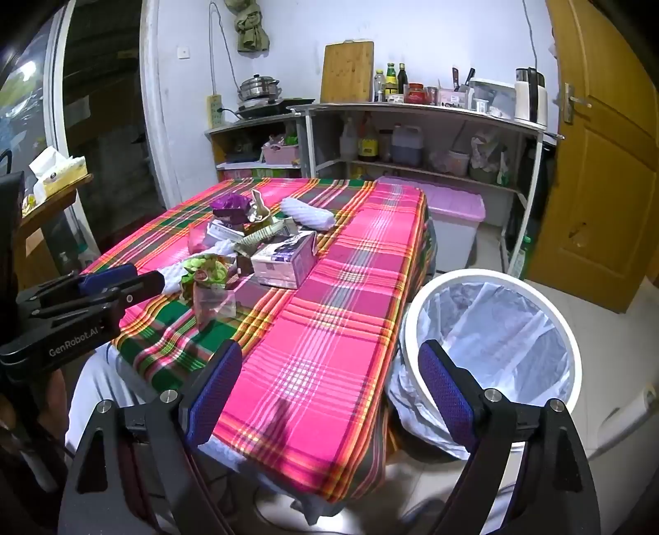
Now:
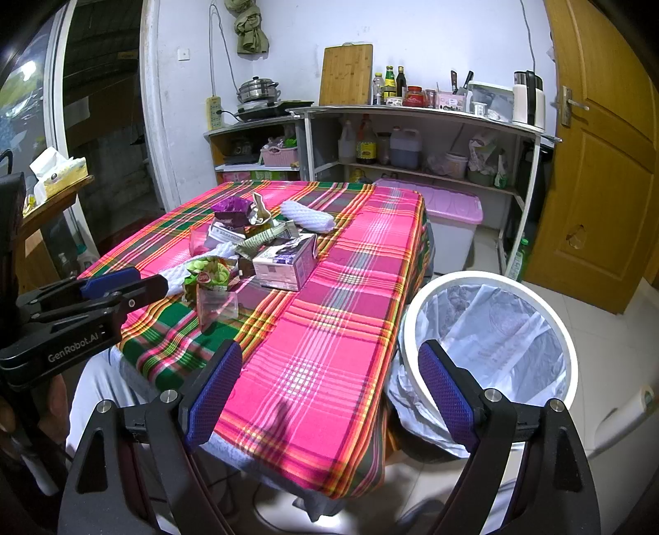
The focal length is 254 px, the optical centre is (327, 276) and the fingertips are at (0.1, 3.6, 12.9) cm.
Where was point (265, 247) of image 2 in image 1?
[263, 244]
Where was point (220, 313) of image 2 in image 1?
[217, 311]
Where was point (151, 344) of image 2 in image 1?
[148, 342]
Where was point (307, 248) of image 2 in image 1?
[306, 245]
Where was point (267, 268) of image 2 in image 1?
[265, 266]
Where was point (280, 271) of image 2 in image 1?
[278, 269]
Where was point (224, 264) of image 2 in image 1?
[222, 262]
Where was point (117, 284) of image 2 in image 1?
[115, 281]
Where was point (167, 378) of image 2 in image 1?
[163, 377]
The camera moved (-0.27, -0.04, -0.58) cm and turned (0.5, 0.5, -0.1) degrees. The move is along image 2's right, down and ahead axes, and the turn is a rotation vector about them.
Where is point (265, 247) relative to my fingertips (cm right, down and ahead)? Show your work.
In image 1: (263, 244)
Lens distortion: small
With the camera's turn undone = (263, 244) rotated by (-0.5, -0.5, 0.1) degrees = (261, 246)
Shift in x = 261 - 265 = -4 px, too small to triangulate
Depth by eye ≈ 29.5 cm
Right of the camera ≈ -7.5 cm
Down from the camera ≈ -3.5 cm
Offset = (right, down, depth) - fingertips = (-7.5, -3.5, 29.5) - (0.1, 3.6, 12.9) = (-7.6, -7.1, 16.6) cm
Would the fingertips close on that exact spot? no
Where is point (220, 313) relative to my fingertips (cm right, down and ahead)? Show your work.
In image 1: (217, 311)
Lens distortion: small
With the camera's turn undone = (217, 311) rotated by (-0.5, -0.5, 0.1) degrees = (214, 313)
Shift in x = 214 - 220 = -6 px, too small to triangulate
Depth by eye ≈ 24.0 cm
Right of the camera ≈ -11.0 cm
Down from the camera ≈ 3.7 cm
Offset = (right, down, depth) - fingertips = (-11.0, 3.7, 24.0) - (0.1, 3.6, 12.9) = (-11.1, 0.1, 11.1) cm
Would the fingertips close on that exact spot? no
